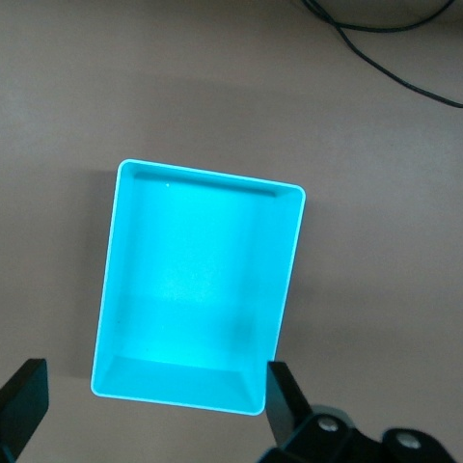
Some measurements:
Test item: indicate whether the whole cyan bin at (203, 240) is located left or right of the gripper.
Answer: The whole cyan bin at (203, 240)? right.
How far in front of the end effector tip, along its axis, is the whole cyan bin at (203, 240)?
Answer: 0.415 metres ahead.
